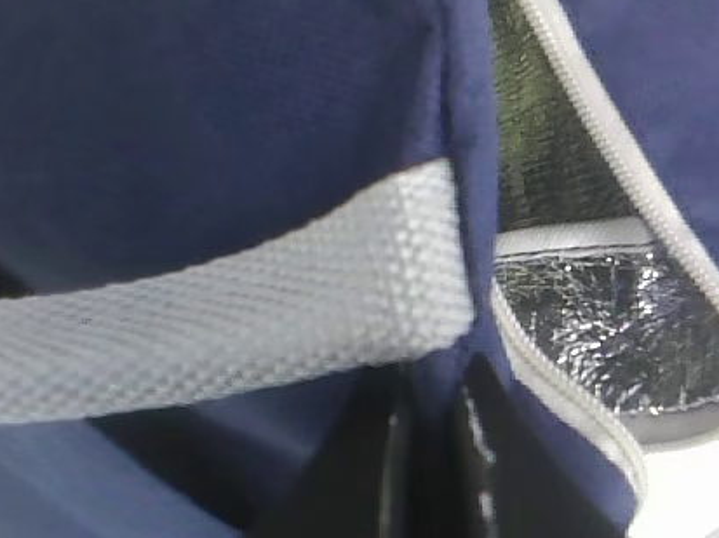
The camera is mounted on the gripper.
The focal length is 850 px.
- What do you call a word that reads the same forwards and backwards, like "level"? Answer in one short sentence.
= A word like that is called a palindrome.
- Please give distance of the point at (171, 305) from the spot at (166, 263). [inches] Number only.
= 0.5
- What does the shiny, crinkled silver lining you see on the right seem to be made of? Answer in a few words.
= Foil or metallic plastic film
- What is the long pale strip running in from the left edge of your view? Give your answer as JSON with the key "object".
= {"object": "fabric strap"}
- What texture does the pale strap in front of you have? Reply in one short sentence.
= It has a bumpy, woven texture.
